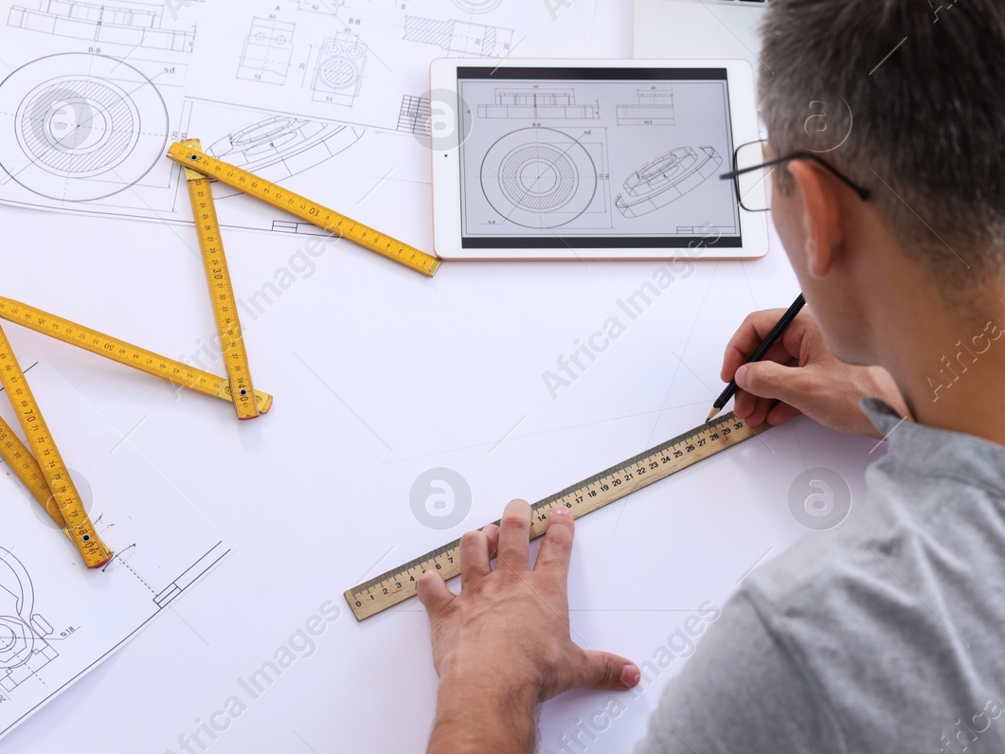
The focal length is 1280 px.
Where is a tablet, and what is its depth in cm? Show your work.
Location: (590, 158)
Edges: (433, 155), (729, 161)
Span in pixels = √((729 - 433)² + (161 - 155)²) = 296 px
Physical span ≈ 20.8 cm
Depth = focal length · physical span / span in pixels = 1280 · 20.8 / 296 = 89.9 cm
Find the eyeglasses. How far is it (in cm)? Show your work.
Location: (763, 173)
Edges: (722, 173), (870, 191)
Span in pixels = √((870 - 722)² + (191 - 173)²) = 149 px
Physical span ≈ 10.5 cm
Depth = focal length · physical span / span in pixels = 1280 · 10.5 / 149 = 90.2 cm
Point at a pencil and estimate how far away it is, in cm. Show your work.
Location: (762, 350)
Edges: (706, 421), (804, 295)
Span in pixels = √((804 - 706)² + (421 - 295)²) = 160 px
Physical span ≈ 10.4 cm
Depth = focal length · physical span / span in pixels = 1280 · 10.4 / 160 = 83.2 cm
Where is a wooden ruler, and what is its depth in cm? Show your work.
Location: (570, 497)
Edges: (349, 607), (764, 425)
Span in pixels = √((764 - 349)² + (607 - 425)²) = 453 px
Physical span ≈ 29.0 cm
Depth = focal length · physical span / span in pixels = 1280 · 29.0 / 453 = 81.9 cm
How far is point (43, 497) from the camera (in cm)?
79.8
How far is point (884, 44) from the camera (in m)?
0.622
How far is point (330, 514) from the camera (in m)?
0.807
